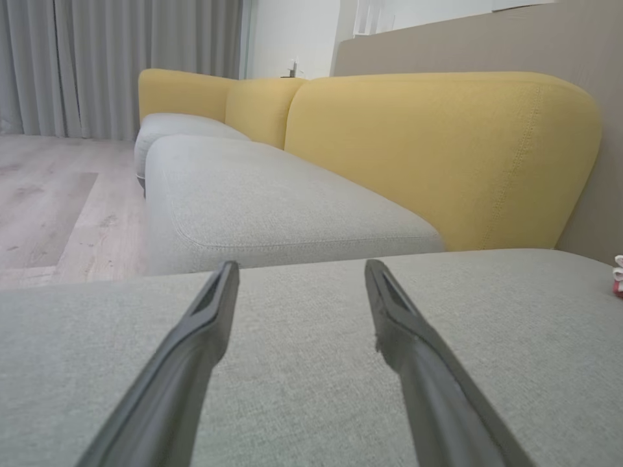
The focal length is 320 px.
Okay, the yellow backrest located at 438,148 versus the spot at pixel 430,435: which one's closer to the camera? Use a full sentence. The nearer to the camera, of the yellow backrest located at 438,148 and the spot at pixel 430,435, is the spot at pixel 430,435.
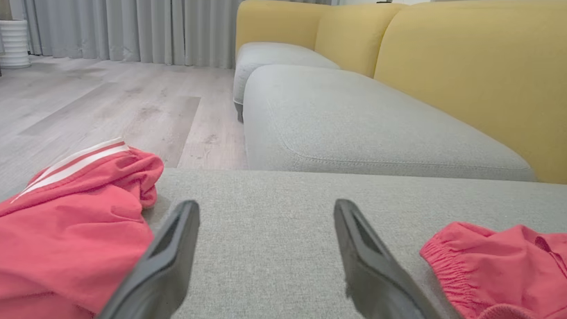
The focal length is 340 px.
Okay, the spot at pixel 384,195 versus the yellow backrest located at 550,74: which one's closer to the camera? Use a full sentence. The nearer to the camera, of the spot at pixel 384,195 and the yellow backrest located at 550,74, is the spot at pixel 384,195.
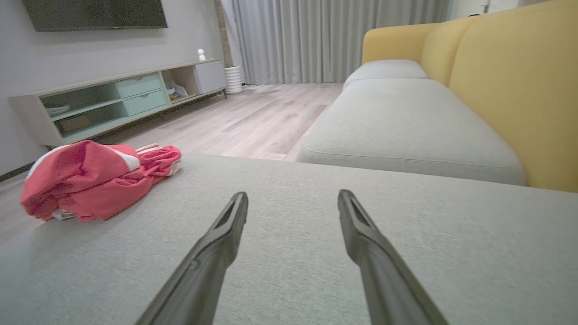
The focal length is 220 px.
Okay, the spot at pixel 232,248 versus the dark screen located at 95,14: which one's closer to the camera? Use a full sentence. The nearer to the camera, of the spot at pixel 232,248 and the dark screen located at 95,14, is the spot at pixel 232,248.
